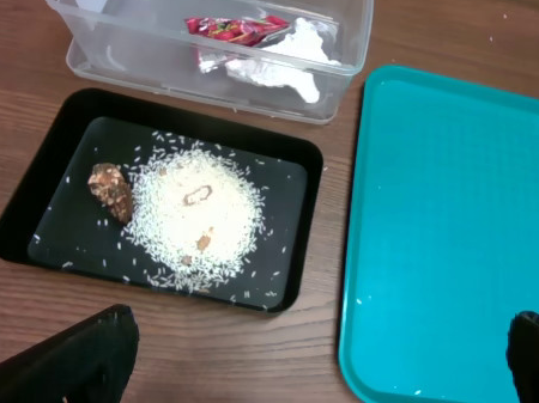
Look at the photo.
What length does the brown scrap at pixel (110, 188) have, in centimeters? I'd put the brown scrap at pixel (110, 188) at 6.0 centimeters.
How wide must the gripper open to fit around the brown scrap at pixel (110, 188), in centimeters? About 3.0 centimeters, judging by the image.
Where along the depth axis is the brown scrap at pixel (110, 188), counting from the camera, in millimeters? Approximately 377 millimeters.
